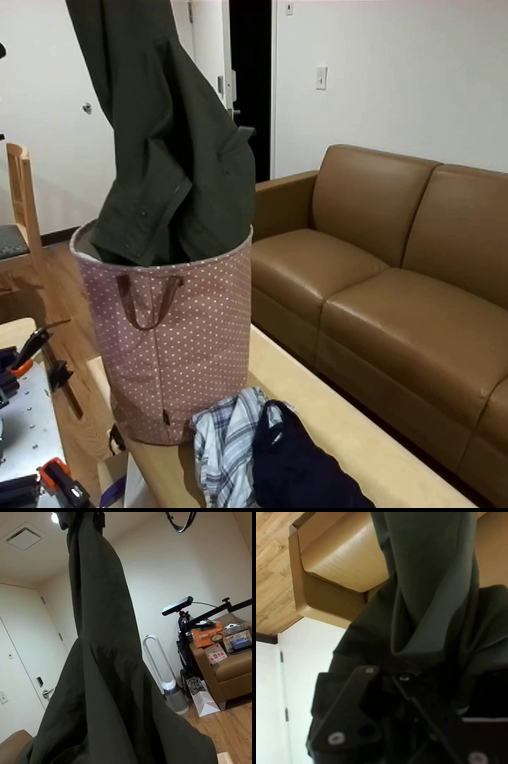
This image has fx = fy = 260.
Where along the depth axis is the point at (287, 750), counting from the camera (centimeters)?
262 cm
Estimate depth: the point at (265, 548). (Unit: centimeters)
199 cm
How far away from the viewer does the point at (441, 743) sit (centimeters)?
8 cm
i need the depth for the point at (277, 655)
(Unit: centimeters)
305 cm
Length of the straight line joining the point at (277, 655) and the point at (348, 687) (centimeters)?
316 cm
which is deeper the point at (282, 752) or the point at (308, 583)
the point at (282, 752)
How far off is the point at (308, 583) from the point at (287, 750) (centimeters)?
181 cm
